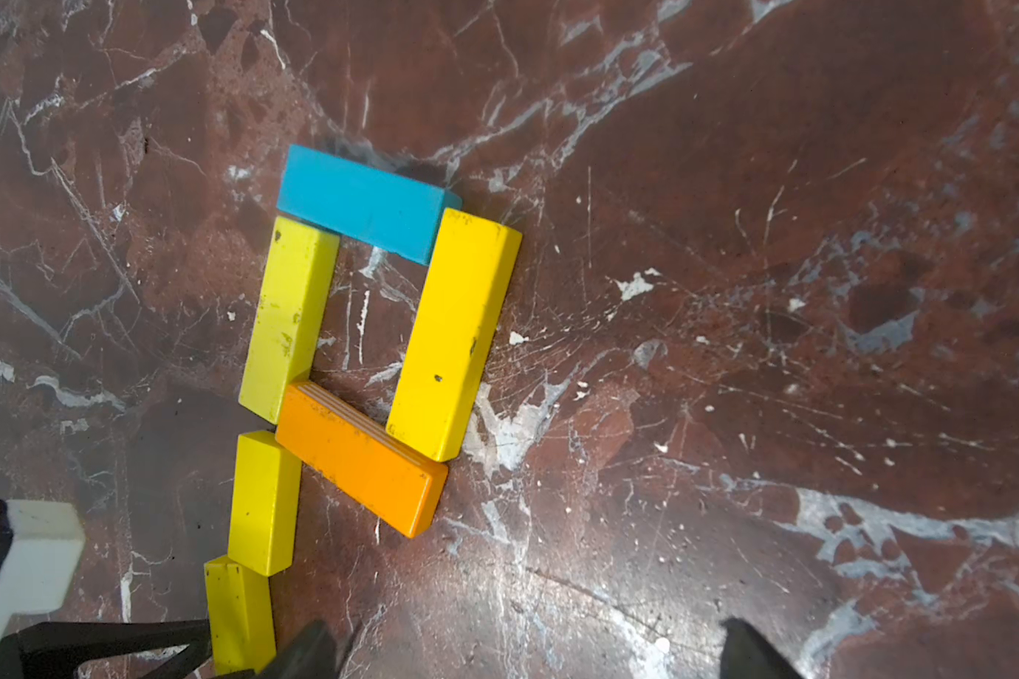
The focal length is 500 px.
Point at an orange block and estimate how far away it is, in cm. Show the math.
Pixel: (326, 432)
Opposite edges: (339, 487), (377, 425)
Apparent size = √((377 - 339)² + (487 - 425)²) = 73 px
Actual size ≈ 3.2 cm
Depth = focal length · actual size / apparent size = 500 · 3.2 / 73 = 21.9 cm
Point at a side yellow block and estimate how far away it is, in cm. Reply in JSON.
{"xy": [237, 589], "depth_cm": 25.0}
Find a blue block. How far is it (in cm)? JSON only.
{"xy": [350, 198], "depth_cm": 21.7}
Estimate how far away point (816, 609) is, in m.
0.16
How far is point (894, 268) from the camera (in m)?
0.15
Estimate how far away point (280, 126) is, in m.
0.25
